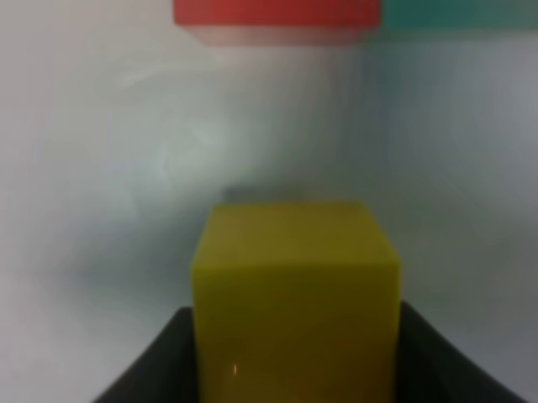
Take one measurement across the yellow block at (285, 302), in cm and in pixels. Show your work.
Physical span ≈ 3.9 cm
Opposite edges: (194, 302), (398, 302)
Span in the image = 398 − 194 = 204 px
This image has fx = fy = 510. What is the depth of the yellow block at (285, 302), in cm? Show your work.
Distance from the camera = focal length × physical span / span in the image = 510 × 3.9 / 204 = 9.8 cm
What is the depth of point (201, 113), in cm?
14.1
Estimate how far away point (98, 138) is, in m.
0.14
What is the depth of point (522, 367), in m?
0.15
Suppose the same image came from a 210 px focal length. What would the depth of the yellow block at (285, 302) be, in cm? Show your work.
Distance from the camera = focal length × physical span / span in the image = 210 × 3.9 / 204 = 4.0 cm
